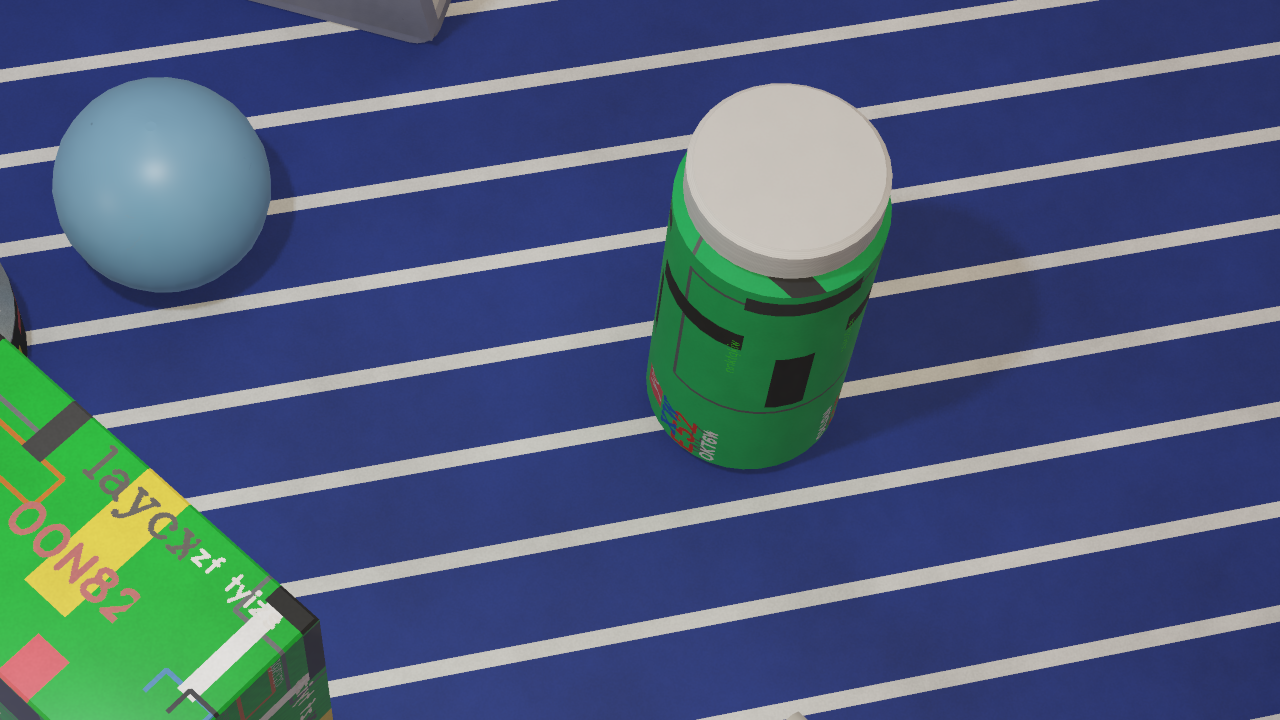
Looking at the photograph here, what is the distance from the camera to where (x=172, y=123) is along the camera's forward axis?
797 millimetres

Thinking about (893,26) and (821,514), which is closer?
(821,514)

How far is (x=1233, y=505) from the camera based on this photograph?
2.747 ft

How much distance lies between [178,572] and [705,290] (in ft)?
0.72

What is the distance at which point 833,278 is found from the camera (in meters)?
0.72

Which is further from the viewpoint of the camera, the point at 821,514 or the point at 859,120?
the point at 821,514

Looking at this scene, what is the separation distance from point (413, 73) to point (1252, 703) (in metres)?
0.37

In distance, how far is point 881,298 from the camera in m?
0.87

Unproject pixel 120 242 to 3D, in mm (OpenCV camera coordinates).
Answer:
(-168, -38, 799)

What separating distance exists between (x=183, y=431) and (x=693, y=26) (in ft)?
0.80

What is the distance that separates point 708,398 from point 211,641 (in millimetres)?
261

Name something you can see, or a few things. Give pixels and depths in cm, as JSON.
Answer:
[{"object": "ball", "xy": [161, 184], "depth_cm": 79.2}]

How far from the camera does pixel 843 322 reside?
751 millimetres

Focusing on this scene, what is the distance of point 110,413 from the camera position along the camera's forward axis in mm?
826

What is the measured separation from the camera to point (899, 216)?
0.88 m

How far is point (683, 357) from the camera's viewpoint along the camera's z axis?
779mm

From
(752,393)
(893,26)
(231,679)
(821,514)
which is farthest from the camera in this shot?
(893,26)

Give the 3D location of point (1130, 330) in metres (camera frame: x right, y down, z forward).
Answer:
(0.172, -0.010, 0.867)
